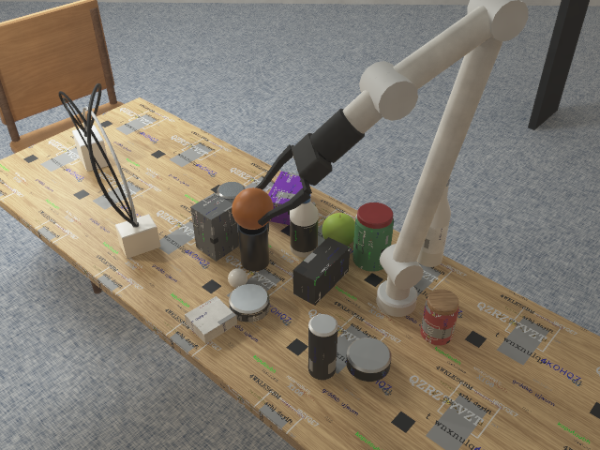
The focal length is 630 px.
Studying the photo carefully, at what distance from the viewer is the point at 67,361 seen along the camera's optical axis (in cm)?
200.3

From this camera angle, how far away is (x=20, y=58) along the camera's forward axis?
204.0cm

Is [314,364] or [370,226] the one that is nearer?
[314,364]

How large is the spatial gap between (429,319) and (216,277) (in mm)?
483

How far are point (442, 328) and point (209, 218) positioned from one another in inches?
21.26

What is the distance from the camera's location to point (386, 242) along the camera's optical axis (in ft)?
4.489

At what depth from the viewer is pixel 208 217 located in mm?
1375

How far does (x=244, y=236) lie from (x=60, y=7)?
1212mm

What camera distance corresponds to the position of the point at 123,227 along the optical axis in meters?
1.441

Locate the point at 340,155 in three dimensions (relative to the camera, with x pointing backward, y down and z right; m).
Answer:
(-0.980, -0.109, 0.064)

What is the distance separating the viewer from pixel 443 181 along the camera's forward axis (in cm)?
113.2

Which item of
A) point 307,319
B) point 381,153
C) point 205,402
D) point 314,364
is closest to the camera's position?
point 314,364

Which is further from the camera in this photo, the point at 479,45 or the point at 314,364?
the point at 314,364

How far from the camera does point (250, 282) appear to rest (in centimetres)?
139.4

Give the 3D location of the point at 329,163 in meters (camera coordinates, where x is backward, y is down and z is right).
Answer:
(-0.984, -0.096, 0.046)

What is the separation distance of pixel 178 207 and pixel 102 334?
2.378ft

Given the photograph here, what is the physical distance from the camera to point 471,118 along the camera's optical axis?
3.495ft
